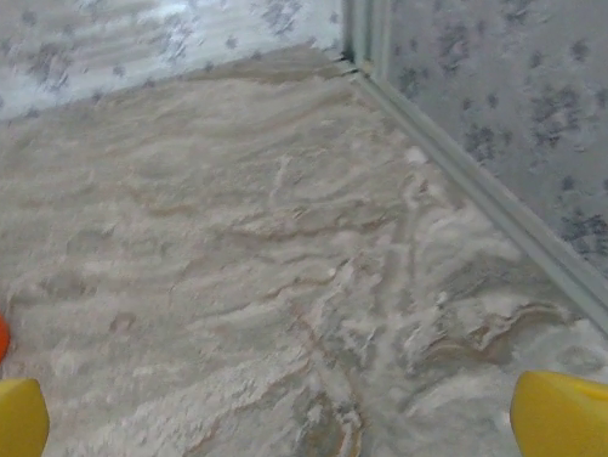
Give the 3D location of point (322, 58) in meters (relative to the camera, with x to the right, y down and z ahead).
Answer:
(0.018, -0.170, 0.475)

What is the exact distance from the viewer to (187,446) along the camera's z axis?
0.712 ft

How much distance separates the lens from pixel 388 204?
1.057 ft

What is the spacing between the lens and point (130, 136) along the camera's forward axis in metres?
0.396

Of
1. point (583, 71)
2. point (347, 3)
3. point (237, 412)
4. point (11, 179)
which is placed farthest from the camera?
point (347, 3)

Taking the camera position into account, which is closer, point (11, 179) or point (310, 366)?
point (310, 366)

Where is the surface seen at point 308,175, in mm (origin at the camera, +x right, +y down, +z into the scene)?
(3, -39, 347)

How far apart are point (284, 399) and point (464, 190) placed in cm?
18.8

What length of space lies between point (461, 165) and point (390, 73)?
0.478 feet

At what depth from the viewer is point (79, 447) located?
0.715 ft

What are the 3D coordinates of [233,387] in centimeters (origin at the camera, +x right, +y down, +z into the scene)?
(-3.5, 7.9, 23.6)

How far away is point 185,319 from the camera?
26.6cm

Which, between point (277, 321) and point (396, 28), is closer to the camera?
point (277, 321)

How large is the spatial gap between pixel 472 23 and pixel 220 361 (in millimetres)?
306

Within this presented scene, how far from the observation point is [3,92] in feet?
1.385

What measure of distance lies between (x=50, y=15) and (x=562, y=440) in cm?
46.8

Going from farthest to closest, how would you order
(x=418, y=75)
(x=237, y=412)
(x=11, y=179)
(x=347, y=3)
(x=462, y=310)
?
(x=347, y=3) → (x=418, y=75) → (x=11, y=179) → (x=462, y=310) → (x=237, y=412)

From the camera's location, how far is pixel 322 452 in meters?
0.214

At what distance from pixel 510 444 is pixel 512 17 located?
267 millimetres

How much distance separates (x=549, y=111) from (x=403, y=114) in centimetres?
16.4

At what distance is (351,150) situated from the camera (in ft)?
1.204

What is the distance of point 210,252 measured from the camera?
300 mm

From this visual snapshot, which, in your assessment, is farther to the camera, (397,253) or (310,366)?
(397,253)
